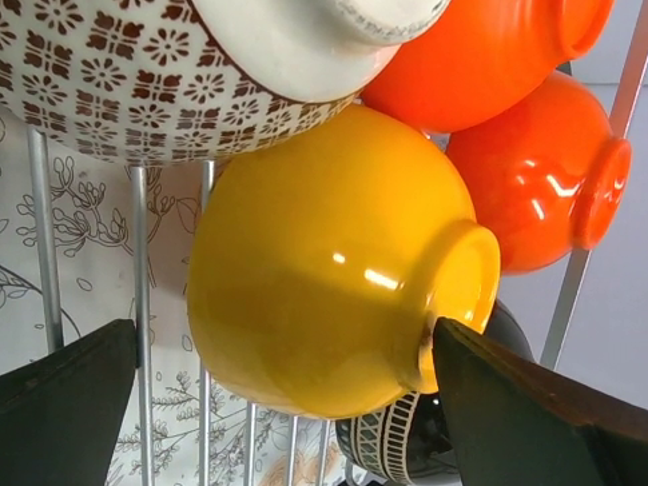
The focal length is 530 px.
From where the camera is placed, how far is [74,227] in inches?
6.49

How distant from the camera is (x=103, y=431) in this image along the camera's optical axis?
116mm

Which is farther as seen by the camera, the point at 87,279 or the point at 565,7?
the point at 87,279

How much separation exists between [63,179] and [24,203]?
0.014 meters

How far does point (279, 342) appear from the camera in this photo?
13.5cm

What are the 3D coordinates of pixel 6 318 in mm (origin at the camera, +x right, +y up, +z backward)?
(-99, -23, -155)

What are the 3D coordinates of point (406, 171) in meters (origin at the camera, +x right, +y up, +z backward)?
(0.023, 0.020, -0.148)

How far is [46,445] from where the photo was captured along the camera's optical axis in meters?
0.088

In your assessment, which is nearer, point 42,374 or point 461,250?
point 42,374

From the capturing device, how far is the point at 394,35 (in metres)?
0.090

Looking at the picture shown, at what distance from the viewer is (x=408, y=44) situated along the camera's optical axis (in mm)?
147

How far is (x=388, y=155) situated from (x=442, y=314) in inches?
1.83

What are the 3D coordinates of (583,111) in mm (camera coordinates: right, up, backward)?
(109, 56, -231)

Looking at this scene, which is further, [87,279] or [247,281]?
[87,279]

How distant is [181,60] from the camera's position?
0.260 feet

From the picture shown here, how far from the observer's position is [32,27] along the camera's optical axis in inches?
2.99

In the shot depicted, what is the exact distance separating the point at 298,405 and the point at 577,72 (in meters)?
0.447

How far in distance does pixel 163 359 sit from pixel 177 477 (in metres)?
0.066

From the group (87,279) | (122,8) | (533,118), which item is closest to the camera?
(122,8)

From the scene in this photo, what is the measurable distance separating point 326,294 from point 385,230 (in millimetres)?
23

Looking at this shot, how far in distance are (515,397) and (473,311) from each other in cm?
7.1

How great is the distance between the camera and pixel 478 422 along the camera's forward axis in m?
0.113

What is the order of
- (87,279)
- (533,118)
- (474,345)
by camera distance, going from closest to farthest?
(474,345) < (87,279) < (533,118)
